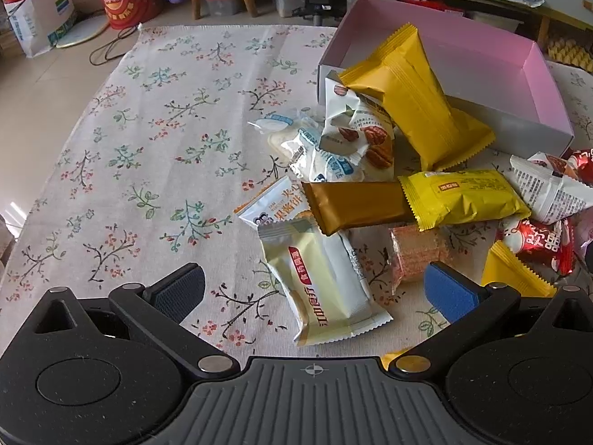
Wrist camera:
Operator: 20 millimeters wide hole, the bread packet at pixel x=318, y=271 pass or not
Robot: nope
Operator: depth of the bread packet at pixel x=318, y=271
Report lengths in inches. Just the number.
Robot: 8.2
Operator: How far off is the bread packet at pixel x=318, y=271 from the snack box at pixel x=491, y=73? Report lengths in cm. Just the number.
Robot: 33.9
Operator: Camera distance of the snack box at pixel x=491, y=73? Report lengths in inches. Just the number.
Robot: 14.7
